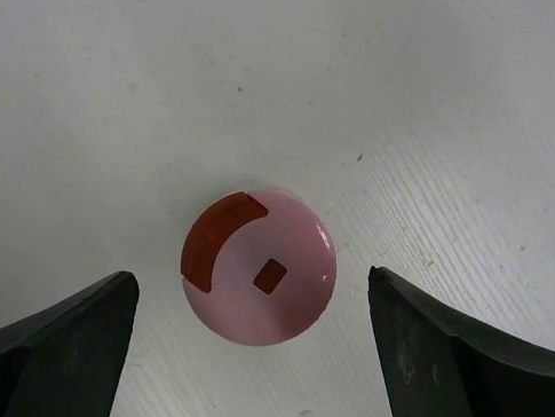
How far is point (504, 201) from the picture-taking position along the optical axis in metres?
0.246

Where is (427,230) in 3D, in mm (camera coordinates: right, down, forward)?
(81, 12, 244)

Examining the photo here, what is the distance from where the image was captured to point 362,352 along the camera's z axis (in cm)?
24.1

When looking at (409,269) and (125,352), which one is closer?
(125,352)

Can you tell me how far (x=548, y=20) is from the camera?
9.79 inches

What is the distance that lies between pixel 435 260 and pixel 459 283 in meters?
0.018

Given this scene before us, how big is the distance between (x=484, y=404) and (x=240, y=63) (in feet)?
0.685

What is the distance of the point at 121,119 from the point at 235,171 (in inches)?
2.59

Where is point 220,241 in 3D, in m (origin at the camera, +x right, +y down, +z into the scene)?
(-0.017, 0.010, 0.135)

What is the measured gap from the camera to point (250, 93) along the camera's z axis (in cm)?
24.2

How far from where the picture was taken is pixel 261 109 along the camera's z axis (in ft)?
0.795

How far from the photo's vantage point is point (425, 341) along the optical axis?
99 millimetres

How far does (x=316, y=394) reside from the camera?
23.9 cm

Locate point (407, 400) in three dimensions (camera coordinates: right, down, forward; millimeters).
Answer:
(32, 47, 110)

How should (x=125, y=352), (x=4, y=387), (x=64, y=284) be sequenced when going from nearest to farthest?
(x=4, y=387), (x=125, y=352), (x=64, y=284)

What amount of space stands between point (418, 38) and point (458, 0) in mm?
30

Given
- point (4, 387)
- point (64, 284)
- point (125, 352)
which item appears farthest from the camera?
point (64, 284)

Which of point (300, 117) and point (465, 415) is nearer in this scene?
point (465, 415)

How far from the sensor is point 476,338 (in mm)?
87

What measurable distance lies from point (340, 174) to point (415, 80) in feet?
0.213

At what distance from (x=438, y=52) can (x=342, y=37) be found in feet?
0.172

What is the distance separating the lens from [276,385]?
0.238 m

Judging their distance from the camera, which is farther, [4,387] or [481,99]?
[481,99]
